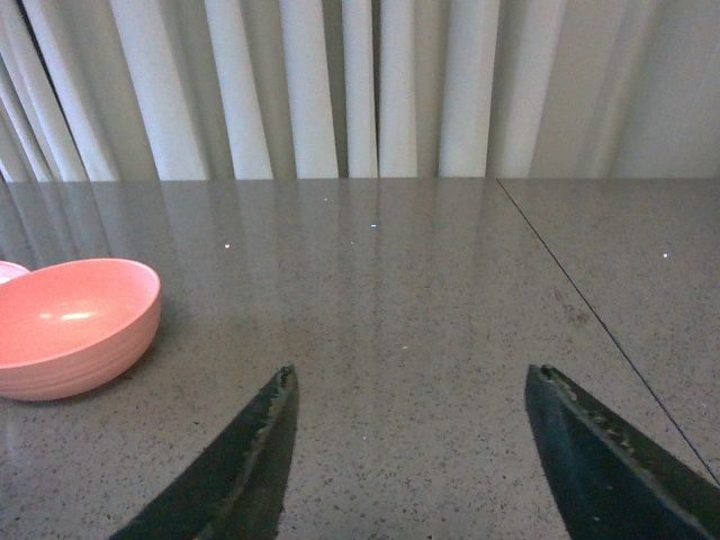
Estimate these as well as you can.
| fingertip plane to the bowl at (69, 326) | 20 cm |
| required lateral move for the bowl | left |
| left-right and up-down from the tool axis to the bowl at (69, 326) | 24 cm to the left and 14 cm down |
